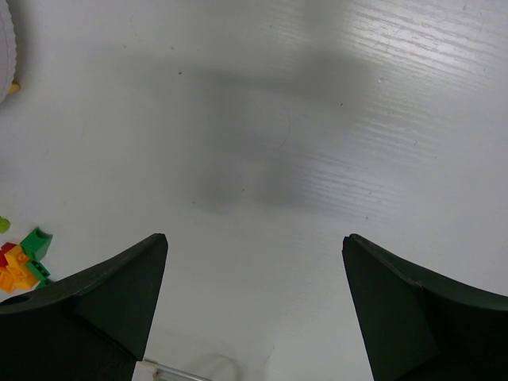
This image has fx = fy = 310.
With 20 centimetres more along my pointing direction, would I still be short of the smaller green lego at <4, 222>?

no

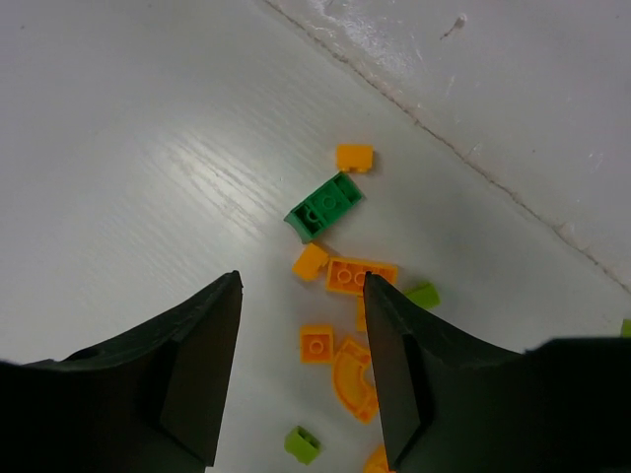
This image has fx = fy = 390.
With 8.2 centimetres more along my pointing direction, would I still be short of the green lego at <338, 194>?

no

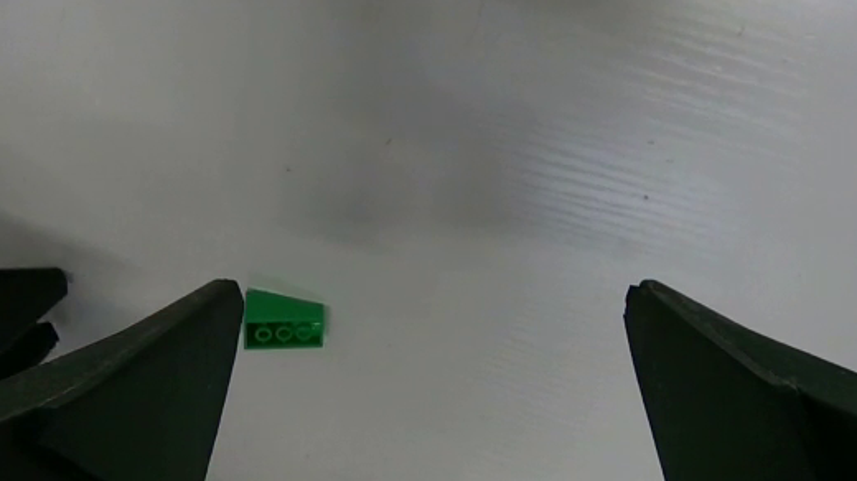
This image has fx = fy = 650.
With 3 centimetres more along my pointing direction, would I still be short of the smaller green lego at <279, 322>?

yes

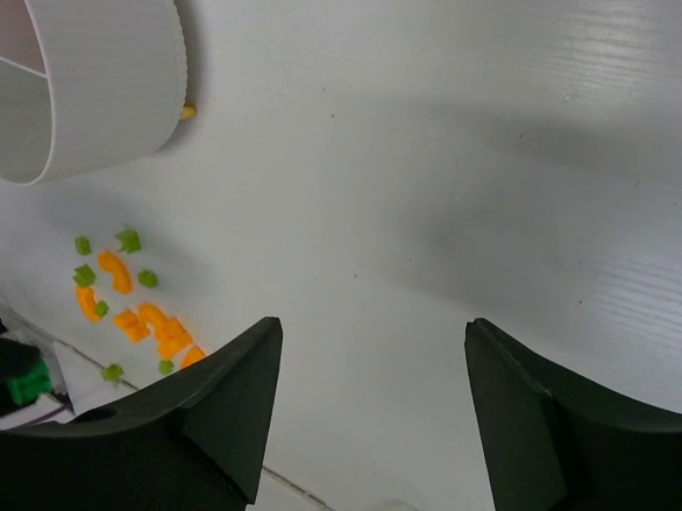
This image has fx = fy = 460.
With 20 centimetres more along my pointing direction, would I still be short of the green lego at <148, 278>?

no

